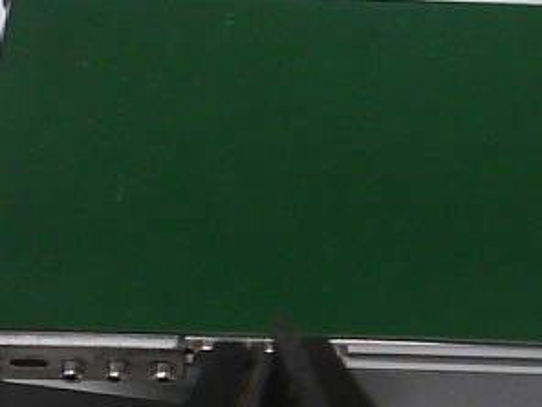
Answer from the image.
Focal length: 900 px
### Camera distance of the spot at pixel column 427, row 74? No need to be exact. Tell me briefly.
Approximately 34 centimetres.

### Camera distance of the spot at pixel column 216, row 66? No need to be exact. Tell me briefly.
Approximately 34 centimetres.

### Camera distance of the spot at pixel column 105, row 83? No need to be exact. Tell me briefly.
Approximately 33 centimetres.

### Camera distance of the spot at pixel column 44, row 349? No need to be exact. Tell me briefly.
Approximately 28 centimetres.

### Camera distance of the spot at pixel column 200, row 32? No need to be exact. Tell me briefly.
Approximately 35 centimetres.

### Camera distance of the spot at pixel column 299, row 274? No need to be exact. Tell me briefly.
Approximately 30 centimetres.

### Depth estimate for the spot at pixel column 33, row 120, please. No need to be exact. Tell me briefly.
The spot at pixel column 33, row 120 sits about 32 centimetres away.

